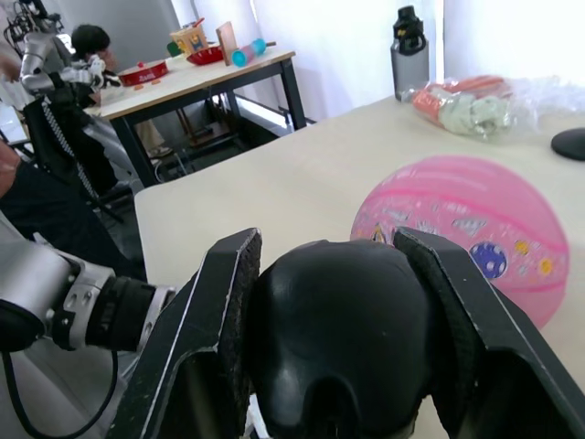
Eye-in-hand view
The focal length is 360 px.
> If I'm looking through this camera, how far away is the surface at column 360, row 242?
The camera depth at the surface at column 360, row 242 is 79 mm.
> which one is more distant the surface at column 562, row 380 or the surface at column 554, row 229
In terms of distance to the camera, between the surface at column 562, row 380 and the surface at column 554, row 229 the larger belongs to the surface at column 554, row 229.
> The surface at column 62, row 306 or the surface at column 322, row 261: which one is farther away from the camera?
Of the surface at column 62, row 306 and the surface at column 322, row 261, the one with the larger depth is the surface at column 62, row 306.
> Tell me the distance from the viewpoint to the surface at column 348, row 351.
The surface at column 348, row 351 appears at a camera distance of 61 mm.
